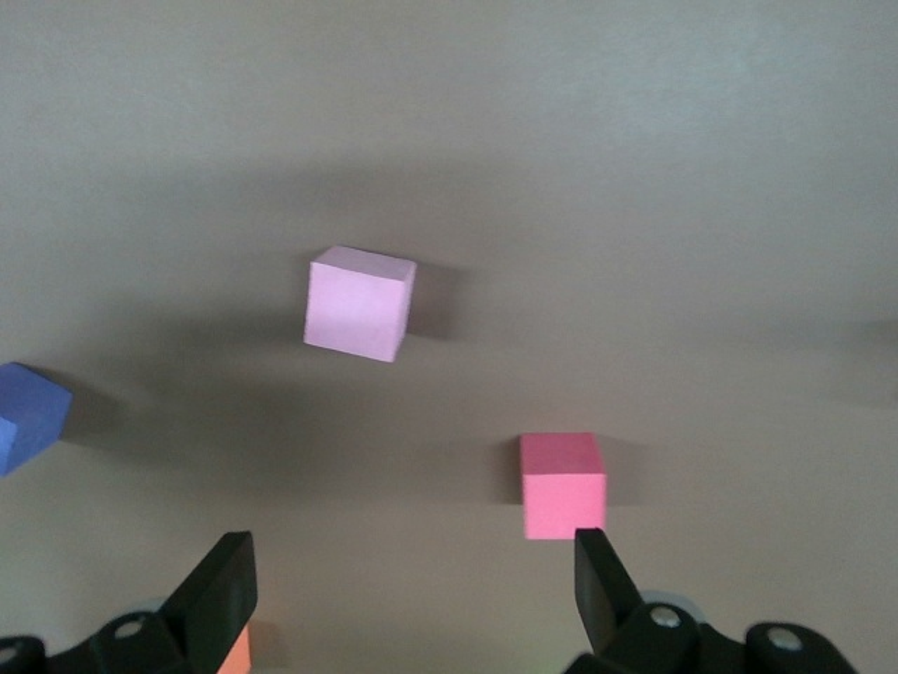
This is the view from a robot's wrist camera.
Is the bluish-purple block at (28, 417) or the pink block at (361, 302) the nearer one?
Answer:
pink block
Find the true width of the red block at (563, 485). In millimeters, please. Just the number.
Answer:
62
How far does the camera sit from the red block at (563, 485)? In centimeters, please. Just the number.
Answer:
40.3
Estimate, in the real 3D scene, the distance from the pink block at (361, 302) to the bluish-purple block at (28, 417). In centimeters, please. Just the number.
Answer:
30.2
